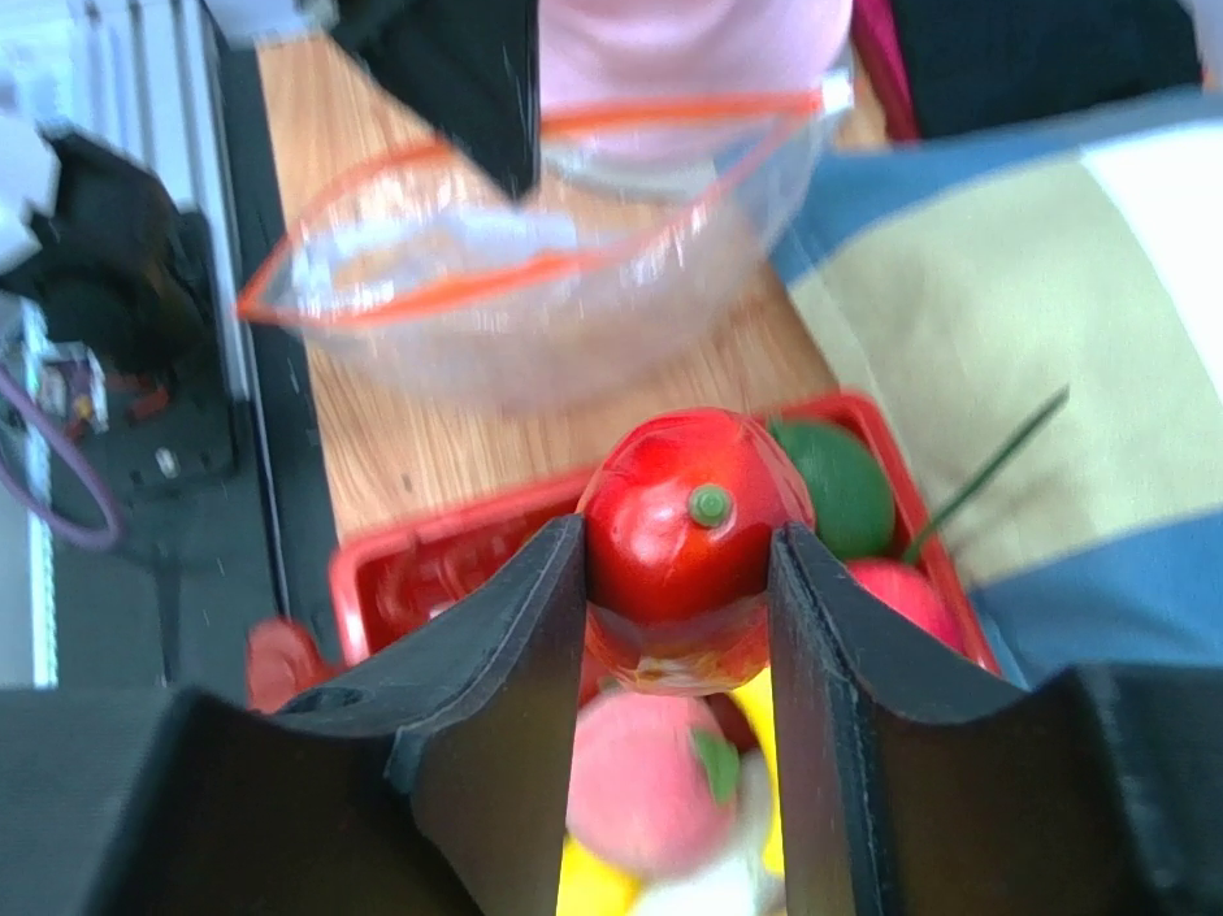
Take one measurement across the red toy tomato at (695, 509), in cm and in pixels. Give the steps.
True size: about 5.4 cm
Opposite edges: (690, 410), (707, 693)
Size in the image = sqrt((707 - 690)^2 + (693 - 410)^2) = 284 px
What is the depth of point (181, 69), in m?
0.617
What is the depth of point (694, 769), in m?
0.330
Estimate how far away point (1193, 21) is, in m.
0.643
